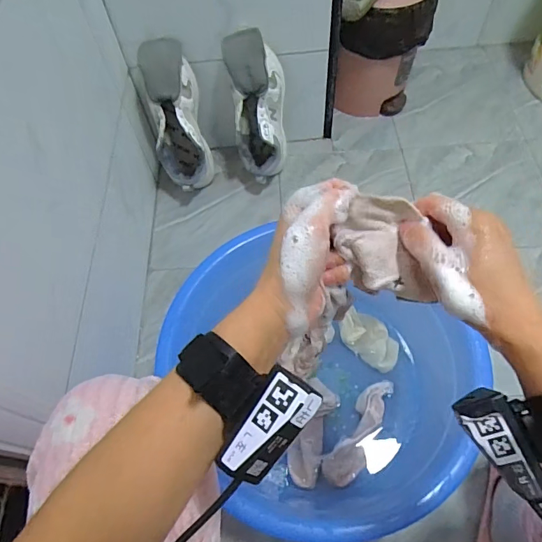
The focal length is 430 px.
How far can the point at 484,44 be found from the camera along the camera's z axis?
126.1 cm

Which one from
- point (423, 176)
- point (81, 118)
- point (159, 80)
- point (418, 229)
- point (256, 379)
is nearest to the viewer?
point (256, 379)

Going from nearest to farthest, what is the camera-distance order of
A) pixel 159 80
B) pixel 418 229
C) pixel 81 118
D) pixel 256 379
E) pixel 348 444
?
pixel 256 379 → pixel 418 229 → pixel 81 118 → pixel 348 444 → pixel 159 80

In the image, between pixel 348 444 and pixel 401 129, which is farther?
pixel 401 129

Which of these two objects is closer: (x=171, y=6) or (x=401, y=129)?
(x=171, y=6)

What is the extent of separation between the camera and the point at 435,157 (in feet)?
3.483

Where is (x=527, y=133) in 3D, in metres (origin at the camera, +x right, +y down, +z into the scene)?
(0.650, -0.349, 1.089)

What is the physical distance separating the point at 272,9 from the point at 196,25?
16.5 centimetres

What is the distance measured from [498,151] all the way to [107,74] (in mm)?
906

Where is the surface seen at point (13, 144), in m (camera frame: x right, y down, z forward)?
(-0.276, -0.136, 0.460)

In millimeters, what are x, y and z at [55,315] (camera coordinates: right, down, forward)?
(-268, 55, 533)

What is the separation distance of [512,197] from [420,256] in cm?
83.6

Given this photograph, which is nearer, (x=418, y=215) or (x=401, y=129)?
(x=418, y=215)

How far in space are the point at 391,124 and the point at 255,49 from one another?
0.460m

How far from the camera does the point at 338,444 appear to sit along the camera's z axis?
0.705 metres

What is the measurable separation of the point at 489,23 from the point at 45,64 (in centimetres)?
121.4

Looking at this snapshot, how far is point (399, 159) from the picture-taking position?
1055 mm

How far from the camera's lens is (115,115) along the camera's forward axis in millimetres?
793

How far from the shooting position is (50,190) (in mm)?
532

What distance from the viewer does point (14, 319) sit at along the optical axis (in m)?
0.458

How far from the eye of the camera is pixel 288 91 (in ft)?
3.331

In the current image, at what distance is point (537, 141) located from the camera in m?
1.069

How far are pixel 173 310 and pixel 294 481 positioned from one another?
327mm
